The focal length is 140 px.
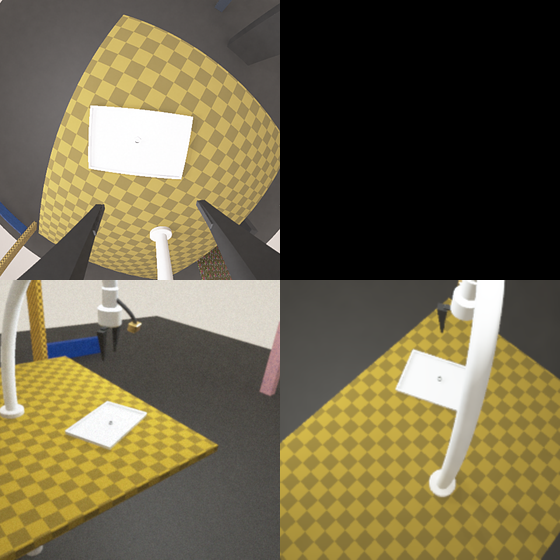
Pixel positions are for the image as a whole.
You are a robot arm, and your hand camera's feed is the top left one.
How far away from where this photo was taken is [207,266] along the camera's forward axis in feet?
2.934

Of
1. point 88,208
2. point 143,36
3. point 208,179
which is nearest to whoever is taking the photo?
point 143,36

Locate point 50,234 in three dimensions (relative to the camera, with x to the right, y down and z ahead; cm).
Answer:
(-49.7, 53.4, 51.4)

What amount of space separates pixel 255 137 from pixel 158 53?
1.446 ft

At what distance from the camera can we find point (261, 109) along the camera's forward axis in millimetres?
350

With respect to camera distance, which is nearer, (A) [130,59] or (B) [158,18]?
(A) [130,59]

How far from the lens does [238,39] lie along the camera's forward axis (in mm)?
779

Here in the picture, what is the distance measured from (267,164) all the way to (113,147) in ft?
2.060

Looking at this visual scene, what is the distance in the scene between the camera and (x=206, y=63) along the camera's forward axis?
13.06 inches

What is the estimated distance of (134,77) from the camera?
35.0cm

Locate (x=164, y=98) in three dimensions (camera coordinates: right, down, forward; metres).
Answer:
(0.067, -0.114, 0.361)

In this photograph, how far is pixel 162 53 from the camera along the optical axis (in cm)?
33.2

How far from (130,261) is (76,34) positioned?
6.327ft

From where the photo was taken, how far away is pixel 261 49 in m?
0.668

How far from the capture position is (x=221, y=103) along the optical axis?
0.356 meters

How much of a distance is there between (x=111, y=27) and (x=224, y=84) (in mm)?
1260

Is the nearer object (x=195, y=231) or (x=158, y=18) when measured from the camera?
(x=195, y=231)

